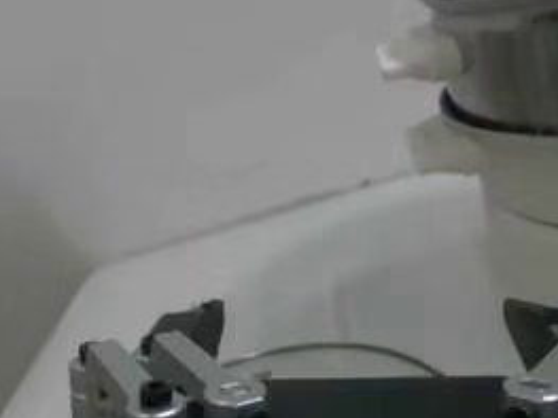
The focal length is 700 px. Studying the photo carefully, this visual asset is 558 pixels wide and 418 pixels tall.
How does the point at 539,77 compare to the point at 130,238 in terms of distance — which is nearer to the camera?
the point at 539,77

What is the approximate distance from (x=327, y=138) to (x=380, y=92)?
0.078 m

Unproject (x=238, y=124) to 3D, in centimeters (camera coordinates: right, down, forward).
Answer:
(-4.3, -9.3, 76.1)

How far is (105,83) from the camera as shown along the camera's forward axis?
0.748 meters

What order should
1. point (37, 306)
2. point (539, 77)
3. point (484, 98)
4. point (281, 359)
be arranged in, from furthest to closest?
1. point (37, 306)
2. point (281, 359)
3. point (484, 98)
4. point (539, 77)

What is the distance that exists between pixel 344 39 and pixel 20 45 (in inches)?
13.40

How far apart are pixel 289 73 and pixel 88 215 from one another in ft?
0.914

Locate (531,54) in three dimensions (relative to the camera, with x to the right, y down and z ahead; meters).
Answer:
(0.121, -0.074, 0.320)

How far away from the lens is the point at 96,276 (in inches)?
31.09

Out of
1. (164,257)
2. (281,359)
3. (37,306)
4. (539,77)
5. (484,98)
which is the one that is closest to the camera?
(539,77)

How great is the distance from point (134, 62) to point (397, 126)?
0.291m

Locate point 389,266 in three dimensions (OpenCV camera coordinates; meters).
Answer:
(0.094, 0.047, 0.592)

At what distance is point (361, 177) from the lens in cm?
78.0

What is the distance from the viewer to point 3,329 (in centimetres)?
85.7

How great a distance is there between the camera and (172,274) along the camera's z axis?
0.728m

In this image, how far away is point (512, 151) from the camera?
36.0 centimetres

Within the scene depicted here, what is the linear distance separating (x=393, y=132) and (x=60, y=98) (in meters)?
0.361

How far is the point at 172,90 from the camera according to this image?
0.749 meters

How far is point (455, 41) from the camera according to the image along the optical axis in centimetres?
37.3

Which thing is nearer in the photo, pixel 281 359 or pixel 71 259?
pixel 281 359

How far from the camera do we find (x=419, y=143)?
1.442ft

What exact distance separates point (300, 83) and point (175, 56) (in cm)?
13.5
